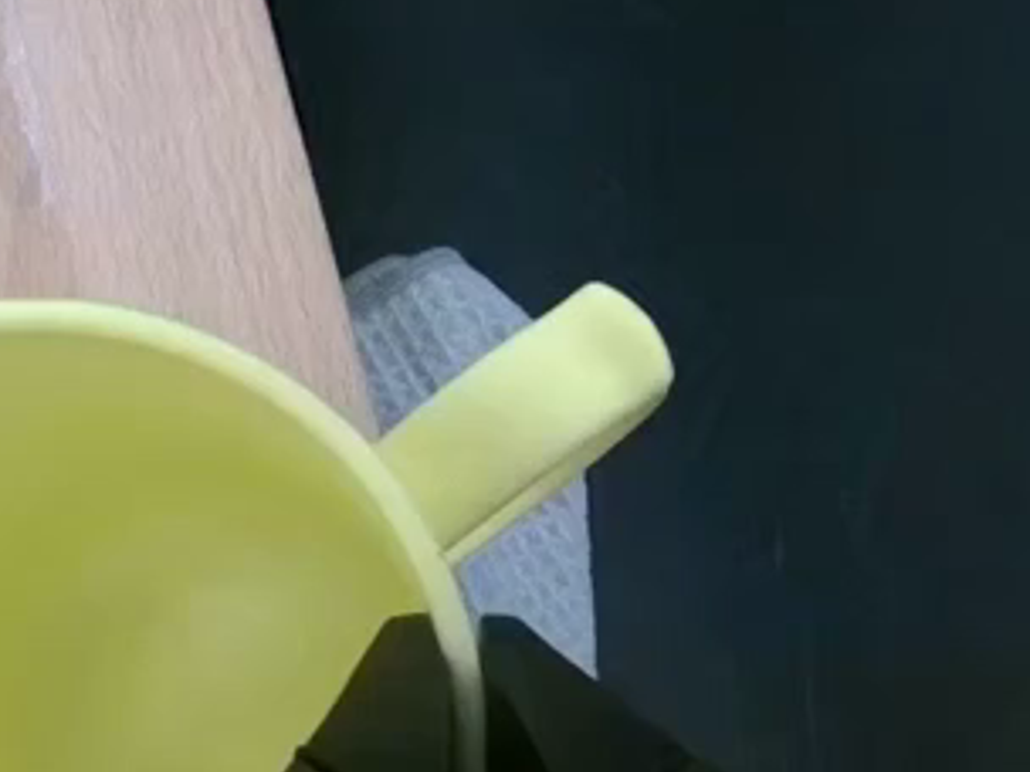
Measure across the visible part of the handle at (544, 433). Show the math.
Physical size ~ 1.5 cm
Opposite edges: (489, 357), (575, 475)
Size in the image = sqrt((575 - 489)**2 + (475 - 357)**2) = 146 px
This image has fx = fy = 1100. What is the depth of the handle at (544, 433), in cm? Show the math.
Distance from the camera = focal length * physical size / size in the image = 1100 * 1.5 / 146 = 11.3 cm
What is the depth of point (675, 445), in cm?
33.6
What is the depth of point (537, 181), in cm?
35.4
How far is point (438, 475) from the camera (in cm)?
11.4
